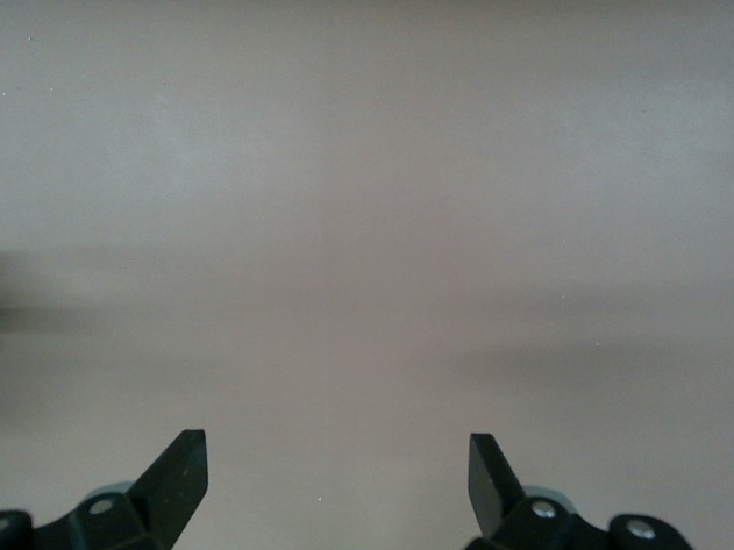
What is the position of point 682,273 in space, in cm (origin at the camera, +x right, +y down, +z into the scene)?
(39.6, -0.1, 55.6)

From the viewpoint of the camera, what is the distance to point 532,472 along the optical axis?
1.976ft

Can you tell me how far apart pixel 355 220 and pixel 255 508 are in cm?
42.3

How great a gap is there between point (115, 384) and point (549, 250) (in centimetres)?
59.0

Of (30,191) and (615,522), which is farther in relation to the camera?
(30,191)

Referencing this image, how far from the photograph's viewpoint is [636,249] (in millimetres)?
553

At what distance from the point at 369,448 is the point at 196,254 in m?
0.341

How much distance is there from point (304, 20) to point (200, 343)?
41.6 cm

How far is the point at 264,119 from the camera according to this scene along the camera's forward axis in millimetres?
541

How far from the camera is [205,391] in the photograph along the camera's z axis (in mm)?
596

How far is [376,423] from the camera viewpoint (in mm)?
597

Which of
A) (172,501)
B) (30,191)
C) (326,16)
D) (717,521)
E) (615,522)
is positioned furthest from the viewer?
(717,521)

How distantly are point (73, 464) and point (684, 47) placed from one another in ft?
3.084

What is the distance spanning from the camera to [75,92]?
1.774 ft

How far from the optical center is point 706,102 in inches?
20.66

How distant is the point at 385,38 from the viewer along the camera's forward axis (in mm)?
523

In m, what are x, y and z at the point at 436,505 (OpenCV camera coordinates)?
(0.096, 0.318, 0.614)

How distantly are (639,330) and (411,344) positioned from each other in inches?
11.52

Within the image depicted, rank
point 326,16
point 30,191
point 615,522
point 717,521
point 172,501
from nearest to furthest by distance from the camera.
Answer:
point 615,522 < point 172,501 < point 326,16 < point 30,191 < point 717,521

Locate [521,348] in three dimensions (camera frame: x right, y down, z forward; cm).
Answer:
(19.9, 9.5, 57.6)

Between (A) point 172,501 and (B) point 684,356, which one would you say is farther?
(B) point 684,356

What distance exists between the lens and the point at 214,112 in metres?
0.541
